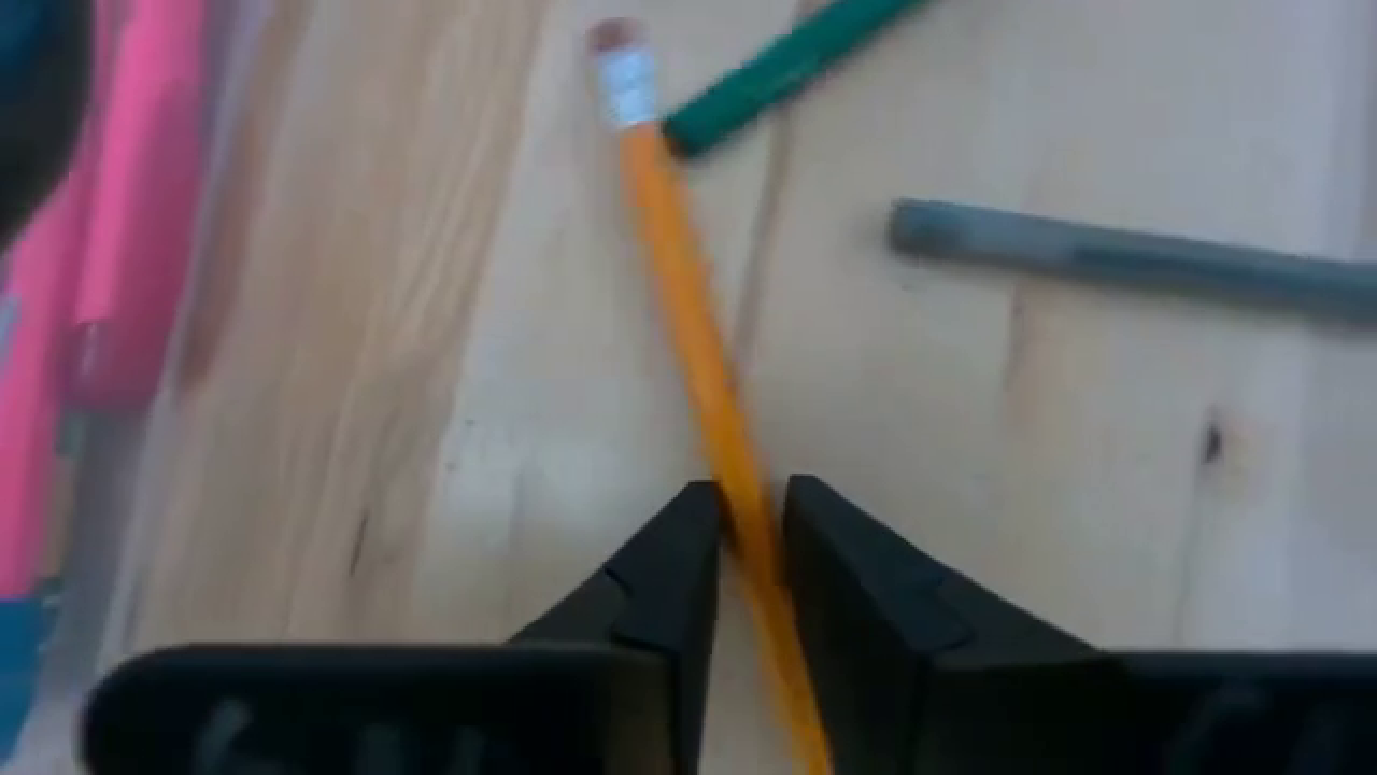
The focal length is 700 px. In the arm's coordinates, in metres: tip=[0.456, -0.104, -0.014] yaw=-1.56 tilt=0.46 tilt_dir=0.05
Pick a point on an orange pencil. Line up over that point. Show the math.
Orange pencil: at (687, 280)
Going straight down, the gripper lands at: (758, 516)
Gap right in the picture: about -0.011 m
Gap up in the picture: about 0.033 m
Picture right, in the arm's axes = (cos(yaw), sin(yaw)) = (cos(-1.56), sin(-1.56)) = (0.011, -1.000)
Picture up, in the arm's axes = (-sin(yaw), cos(yaw)) = (1.000, 0.011)
Move = gap right * picture right + gap up * picture up = -0.011 * (0.011, -1.000) + 0.033 * (1.000, 0.011) = (0.033, 0.011) m
Goal = tip + move = (0.456, -0.104) + (0.033, 0.011) = (0.489, -0.093) m
Distance to move = sqrt(0.033^2 + 0.011^2) = 0.035 m
Already lined up (within 0.02 m)? 0.035 >= 0.02, so no
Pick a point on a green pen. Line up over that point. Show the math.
Green pen: at (786, 69)
Going straight down, the gripper lands at: (758, 516)
Gap right in the picture: about 0.004 m
Gap up in the picture: about 0.065 m
Picture right, in the arm's axes = (cos(yaw), sin(yaw)) = (cos(-1.56), sin(-1.56)) = (0.011, -1.000)
Picture up, in the arm's axes = (-sin(yaw), cos(yaw)) = (1.000, 0.011)
Move = gap right * picture right + gap up * picture up = 0.004 * (0.011, -1.000) + 0.065 * (1.000, 0.011) = (0.065, -0.003) m
Goal = tip + move = (0.456, -0.104) + (0.065, -0.003) = (0.521, -0.107) m
Distance to move = sqrt(0.065^2 + (-0.003)^2) = 0.065 m
Already lined up (within 0.02 m)? 0.065 >= 0.02, so no
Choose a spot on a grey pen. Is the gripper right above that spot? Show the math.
Grey pen: at (1130, 255)
Going straight down, the gripper lands at: (758, 516)
Gap right in the picture: about 0.052 m
Gap up in the picture: about 0.037 m
Picture right, in the arm's axes = (cos(yaw), sin(yaw)) = (cos(-1.56), sin(-1.56)) = (0.011, -1.000)
Picture up, in the arm's axes = (-sin(yaw), cos(yaw)) = (1.000, 0.011)
Move = gap right * picture right + gap up * picture up = 0.052 * (0.011, -1.000) + 0.037 * (1.000, 0.011) = (0.038, -0.052) m
Goal = tip + move = (0.456, -0.104) + (0.038, -0.052) = (0.494, -0.156) m
Distance to move = sqrt(0.038^2 + (-0.052)^2) = 0.064 m
Lined up (within 0.02 m)? 0.064 >= 0.02, so no
